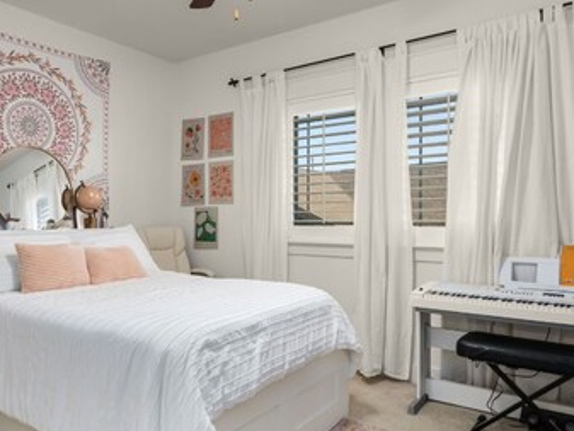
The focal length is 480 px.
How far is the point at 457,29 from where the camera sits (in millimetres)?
3407

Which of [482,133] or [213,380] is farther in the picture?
[482,133]

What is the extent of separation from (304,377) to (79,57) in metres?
3.17

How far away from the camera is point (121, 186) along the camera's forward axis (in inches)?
167

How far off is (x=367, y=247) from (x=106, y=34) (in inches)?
112

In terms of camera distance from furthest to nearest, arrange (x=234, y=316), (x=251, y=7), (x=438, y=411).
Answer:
1. (x=251, y=7)
2. (x=438, y=411)
3. (x=234, y=316)

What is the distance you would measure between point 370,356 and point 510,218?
1.35 m

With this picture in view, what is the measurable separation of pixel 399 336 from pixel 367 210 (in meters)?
0.95

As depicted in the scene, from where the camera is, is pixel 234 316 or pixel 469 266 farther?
pixel 469 266

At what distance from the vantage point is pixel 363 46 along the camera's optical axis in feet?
12.4

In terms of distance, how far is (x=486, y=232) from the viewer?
10.6 ft

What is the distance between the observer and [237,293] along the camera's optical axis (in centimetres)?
263

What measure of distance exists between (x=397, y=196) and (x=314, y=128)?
98 centimetres

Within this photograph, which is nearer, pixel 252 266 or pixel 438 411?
pixel 438 411

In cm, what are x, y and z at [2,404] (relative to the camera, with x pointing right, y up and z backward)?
(-141, -94, -219)

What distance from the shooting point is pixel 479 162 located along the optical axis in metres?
3.26

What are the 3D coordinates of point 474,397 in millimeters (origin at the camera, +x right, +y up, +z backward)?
(1131, -1125, -3057)

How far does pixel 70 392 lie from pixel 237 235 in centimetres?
259

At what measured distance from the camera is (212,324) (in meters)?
1.87

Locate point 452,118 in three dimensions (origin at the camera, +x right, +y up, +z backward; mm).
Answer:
(1128, 674, -3507)

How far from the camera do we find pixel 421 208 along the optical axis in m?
3.64

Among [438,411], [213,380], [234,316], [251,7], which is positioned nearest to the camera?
[213,380]

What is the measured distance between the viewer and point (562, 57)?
121 inches
